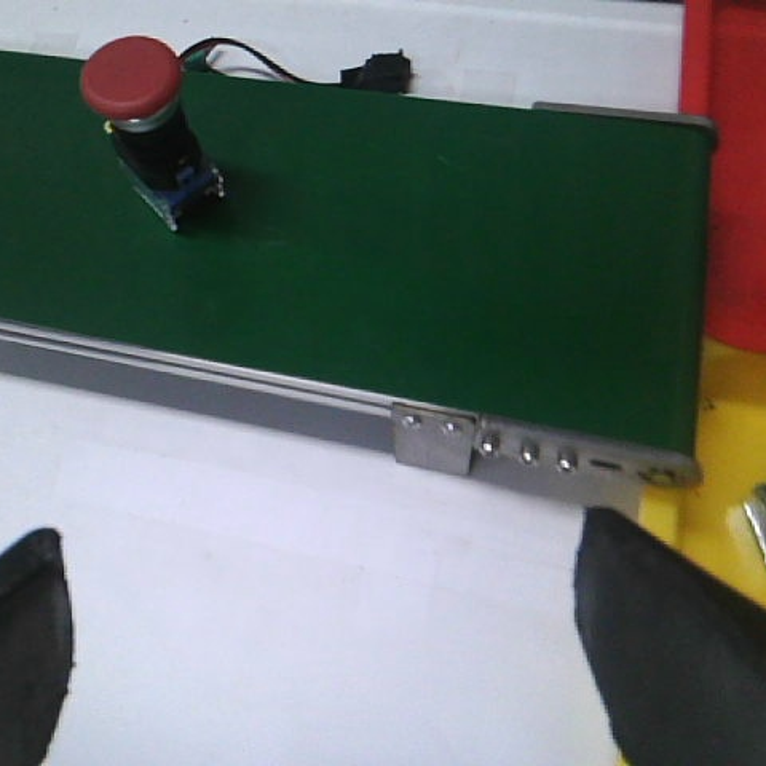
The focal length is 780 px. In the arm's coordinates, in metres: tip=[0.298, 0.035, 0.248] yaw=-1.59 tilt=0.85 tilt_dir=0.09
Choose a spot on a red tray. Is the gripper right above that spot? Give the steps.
Red tray: at (757, 56)
Spot straight below the gripper: (405, 705)
Offset right in the image ≈ 0.215 m
Offset up in the image ≈ 0.325 m
Image right, in the arm's axes = (cos(yaw), sin(yaw)) = (cos(-1.59), sin(-1.59)) = (-0.019, -1.000)
Image up, in the arm's axes = (-sin(yaw), cos(yaw)) = (1.000, -0.019)
Move = offset right × image right + offset up × image up = 0.215 × (-0.019, -1.000) + 0.325 × (1.000, -0.019) = (0.321, -0.221) m
Target = tip + move = (0.298, 0.035) + (0.321, -0.221) = (0.619, -0.186) m
Distance to move = √(0.321² + (-0.221)²) = 0.390 m
Lined up (within 0.02 m)? 0.390 ≥ 0.02, so no
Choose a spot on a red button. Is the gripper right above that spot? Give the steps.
Red button: at (133, 75)
Spot straight below the gripper: (405, 705)
Offset right in the image ≈ -0.075 m
Offset up in the image ≈ 0.191 m
Image right, in the arm's axes = (cos(yaw), sin(yaw)) = (cos(-1.59), sin(-1.59)) = (-0.019, -1.000)
Image up, in the arm's axes = (-sin(yaw), cos(yaw)) = (1.000, -0.019)
Move = offset right × image right + offset up × image up = -0.075 × (-0.019, -1.000) + 0.191 × (1.000, -0.019) = (0.192, 0.071) m
Target = tip + move = (0.298, 0.035) + (0.192, 0.071) = (0.490, 0.106) m
Distance to move = √(0.192² + 0.071²) = 0.205 m
Lined up (within 0.02 m)? 0.205 ≥ 0.02, so no
